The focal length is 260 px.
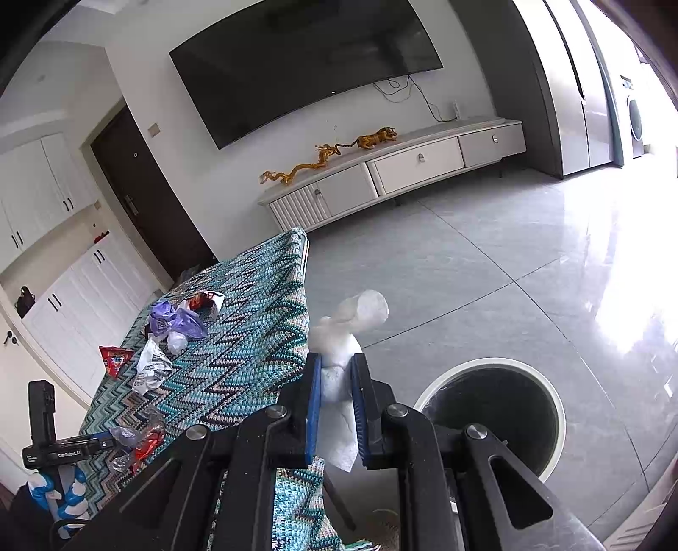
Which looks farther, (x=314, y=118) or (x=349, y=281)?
(x=314, y=118)

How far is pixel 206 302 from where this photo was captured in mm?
407

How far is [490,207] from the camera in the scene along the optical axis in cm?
116.5

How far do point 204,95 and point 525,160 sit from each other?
2.202m

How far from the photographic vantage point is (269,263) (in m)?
0.436

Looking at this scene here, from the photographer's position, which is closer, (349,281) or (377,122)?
(349,281)

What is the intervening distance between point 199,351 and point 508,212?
55.54 inches

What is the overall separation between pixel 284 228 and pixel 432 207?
87.1 centimetres

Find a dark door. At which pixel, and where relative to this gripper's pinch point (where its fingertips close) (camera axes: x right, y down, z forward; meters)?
(143, 195), offset (-1.909, -1.030, 1.820)

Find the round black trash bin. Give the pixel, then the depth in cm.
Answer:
[495, 407], 38.2 cm

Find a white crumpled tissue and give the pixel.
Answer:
(348, 334)

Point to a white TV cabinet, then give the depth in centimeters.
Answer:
(403, 169), 133.6 centimeters

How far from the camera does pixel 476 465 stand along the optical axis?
4.9 cm

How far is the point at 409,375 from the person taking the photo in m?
0.700

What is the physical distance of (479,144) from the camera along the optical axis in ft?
4.077

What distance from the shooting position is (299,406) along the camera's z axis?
0.264 ft

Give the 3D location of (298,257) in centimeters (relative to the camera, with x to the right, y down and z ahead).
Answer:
(-5.7, -6.0, 41.1)

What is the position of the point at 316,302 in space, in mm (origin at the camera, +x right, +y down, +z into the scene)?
(-82, 32, 1139)

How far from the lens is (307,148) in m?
1.449

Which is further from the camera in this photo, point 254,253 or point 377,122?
point 377,122

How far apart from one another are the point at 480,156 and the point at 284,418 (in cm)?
178.8
